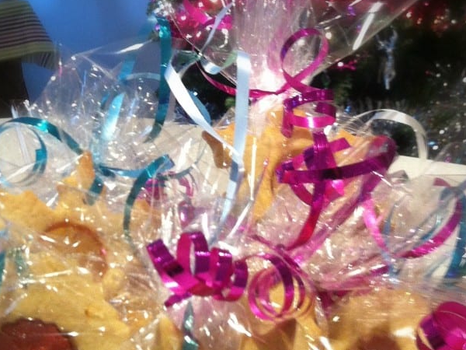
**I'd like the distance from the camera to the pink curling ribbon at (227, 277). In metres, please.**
0.320 m.

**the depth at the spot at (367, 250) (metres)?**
0.363 m.

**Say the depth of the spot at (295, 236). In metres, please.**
0.357 m.

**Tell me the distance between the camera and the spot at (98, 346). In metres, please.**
0.331 m.

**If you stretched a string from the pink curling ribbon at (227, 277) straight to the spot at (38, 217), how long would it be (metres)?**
0.071 m.

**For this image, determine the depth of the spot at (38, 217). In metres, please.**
0.357 m.

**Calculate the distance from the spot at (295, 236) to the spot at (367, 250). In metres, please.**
0.025 m.

